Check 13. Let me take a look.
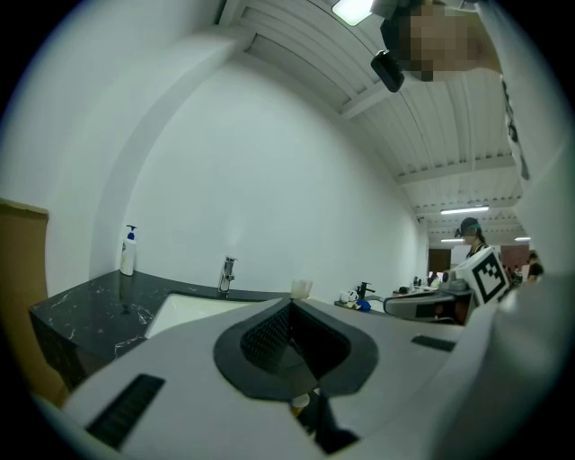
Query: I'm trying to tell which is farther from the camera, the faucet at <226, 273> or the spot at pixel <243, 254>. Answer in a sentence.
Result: It would be the spot at pixel <243, 254>.
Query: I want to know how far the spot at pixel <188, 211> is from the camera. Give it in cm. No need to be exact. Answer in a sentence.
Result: It's about 57cm away.
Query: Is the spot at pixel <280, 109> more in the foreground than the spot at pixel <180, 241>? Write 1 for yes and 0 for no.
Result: 0
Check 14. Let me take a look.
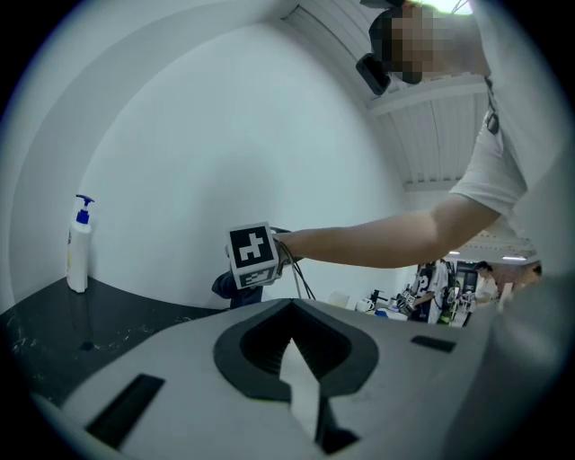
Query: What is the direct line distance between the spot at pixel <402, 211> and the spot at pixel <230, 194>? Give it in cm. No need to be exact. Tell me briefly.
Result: Around 249cm.
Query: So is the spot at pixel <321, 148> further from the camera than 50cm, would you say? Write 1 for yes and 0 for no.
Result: 1
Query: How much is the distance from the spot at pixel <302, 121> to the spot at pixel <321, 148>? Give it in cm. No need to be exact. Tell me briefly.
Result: About 16cm, straight-line.
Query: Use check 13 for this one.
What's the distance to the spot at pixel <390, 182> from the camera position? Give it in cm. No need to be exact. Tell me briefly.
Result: Roughly 189cm from the viewpoint.
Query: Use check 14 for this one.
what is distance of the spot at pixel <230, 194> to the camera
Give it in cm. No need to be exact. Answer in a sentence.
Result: I'd say 39cm.
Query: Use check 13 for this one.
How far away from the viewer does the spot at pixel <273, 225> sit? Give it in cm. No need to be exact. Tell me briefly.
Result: 80cm, roughly.
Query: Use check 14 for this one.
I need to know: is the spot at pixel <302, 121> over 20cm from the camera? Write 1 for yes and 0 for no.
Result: 1
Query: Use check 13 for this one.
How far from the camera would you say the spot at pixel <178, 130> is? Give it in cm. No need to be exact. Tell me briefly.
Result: 52cm or so.
